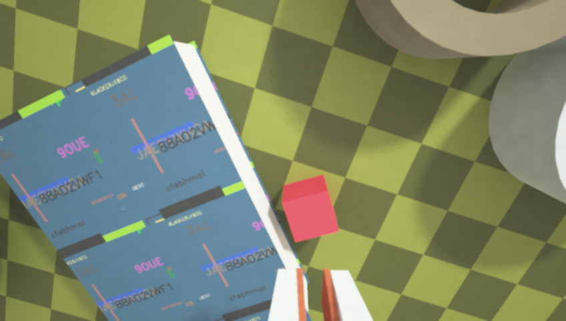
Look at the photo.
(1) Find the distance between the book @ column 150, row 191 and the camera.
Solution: From where the picture was taken, the book @ column 150, row 191 is about 161 mm away.
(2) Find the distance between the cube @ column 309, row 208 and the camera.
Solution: From where the picture was taken, the cube @ column 309, row 208 is about 170 mm away.
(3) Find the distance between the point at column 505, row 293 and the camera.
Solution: From where the picture was taken, the point at column 505, row 293 is about 212 mm away.
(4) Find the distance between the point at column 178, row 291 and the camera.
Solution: From where the picture was taken, the point at column 178, row 291 is about 181 mm away.
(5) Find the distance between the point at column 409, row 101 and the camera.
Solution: From where the picture was taken, the point at column 409, row 101 is about 175 mm away.
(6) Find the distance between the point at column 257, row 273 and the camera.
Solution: From where the picture was taken, the point at column 257, row 273 is about 174 mm away.
